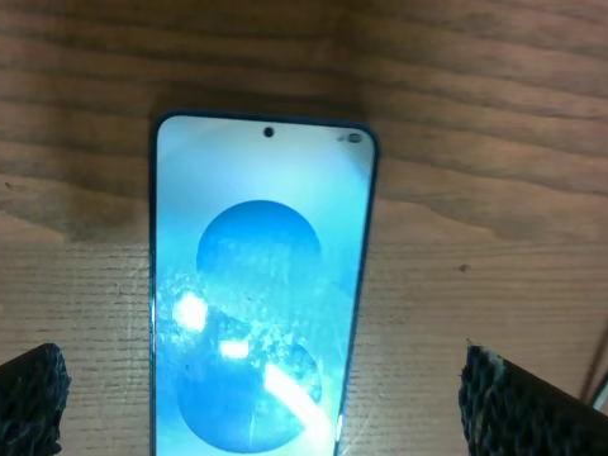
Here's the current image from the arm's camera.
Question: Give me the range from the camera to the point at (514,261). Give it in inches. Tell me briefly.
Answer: It's about 6.8 inches away.

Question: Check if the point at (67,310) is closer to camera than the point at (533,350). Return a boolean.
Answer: true

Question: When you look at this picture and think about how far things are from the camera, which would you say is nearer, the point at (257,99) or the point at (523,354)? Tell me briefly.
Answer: Should be the point at (257,99).

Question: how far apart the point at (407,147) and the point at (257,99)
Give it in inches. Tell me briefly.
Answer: Estimated: 2.2 inches.

